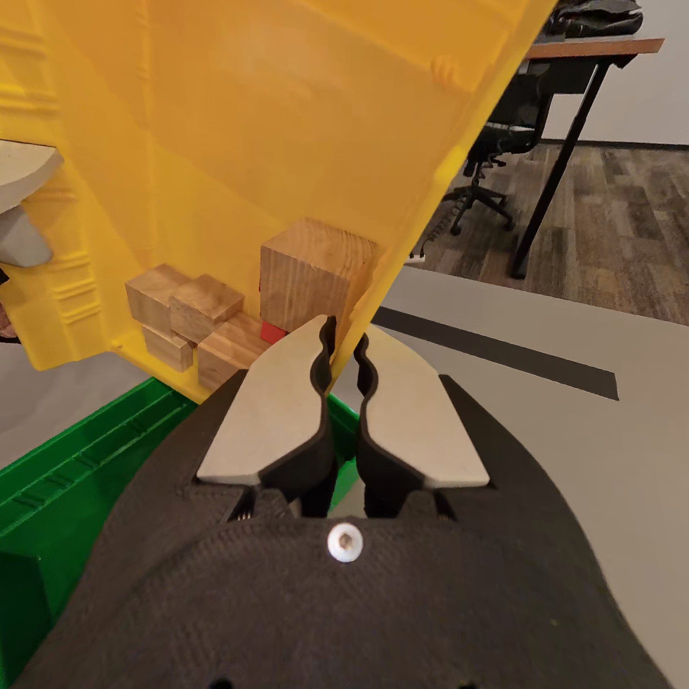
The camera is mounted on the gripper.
Depth to the point at (509, 491), please. Round it. The point at (509, 491) sits 6 cm from the camera.
closer to camera: the point at (323, 501) or the point at (544, 366)? Of the point at (544, 366) and the point at (323, 501), the one nearer the lens is the point at (323, 501).
The point at (164, 458) nearer to the lens than the point at (87, 545)? yes
If I'm looking through this camera, how far away is the point at (651, 19)? Round it. The estimated depth of the point at (651, 19) from the camera is 253 cm.
